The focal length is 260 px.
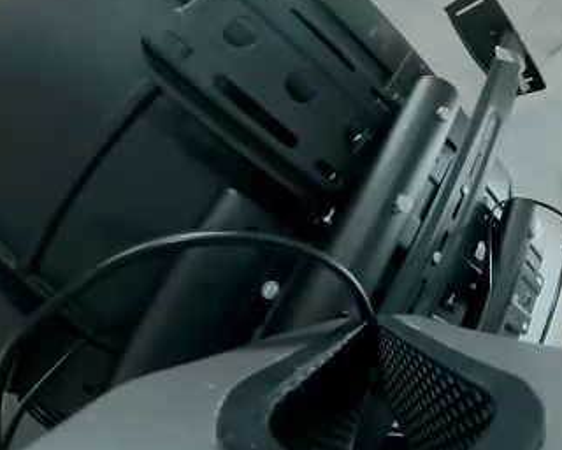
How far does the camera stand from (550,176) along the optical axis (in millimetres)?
1565

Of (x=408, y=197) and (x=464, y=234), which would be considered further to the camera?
(x=464, y=234)

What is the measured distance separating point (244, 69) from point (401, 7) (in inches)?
80.31

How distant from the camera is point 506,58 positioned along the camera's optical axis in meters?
0.27

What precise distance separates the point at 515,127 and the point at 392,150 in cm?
228.6

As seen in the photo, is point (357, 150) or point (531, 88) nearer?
point (357, 150)

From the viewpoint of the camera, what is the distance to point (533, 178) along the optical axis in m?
1.50

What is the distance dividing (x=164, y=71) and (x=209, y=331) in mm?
229

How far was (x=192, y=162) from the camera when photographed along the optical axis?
27.7 cm

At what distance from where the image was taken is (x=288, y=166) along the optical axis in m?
0.22

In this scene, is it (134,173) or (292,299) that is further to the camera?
(134,173)

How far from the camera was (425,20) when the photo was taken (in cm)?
133.9

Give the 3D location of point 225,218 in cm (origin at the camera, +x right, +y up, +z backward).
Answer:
(-5.3, 0.5, -26.7)

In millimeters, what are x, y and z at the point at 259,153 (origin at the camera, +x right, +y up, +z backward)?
(-20, 58, -222)

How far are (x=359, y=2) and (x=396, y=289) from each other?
0.43 m

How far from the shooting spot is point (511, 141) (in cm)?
146.0

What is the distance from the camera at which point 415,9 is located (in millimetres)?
1325

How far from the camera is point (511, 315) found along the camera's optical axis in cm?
33.4

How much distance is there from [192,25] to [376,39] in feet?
0.97

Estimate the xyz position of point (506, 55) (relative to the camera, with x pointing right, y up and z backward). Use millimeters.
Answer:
(349, 273, -266)

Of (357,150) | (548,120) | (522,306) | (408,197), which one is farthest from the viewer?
(548,120)

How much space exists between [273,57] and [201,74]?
6.1 cm

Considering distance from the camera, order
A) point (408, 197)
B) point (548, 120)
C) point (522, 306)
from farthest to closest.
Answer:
point (548, 120) → point (522, 306) → point (408, 197)
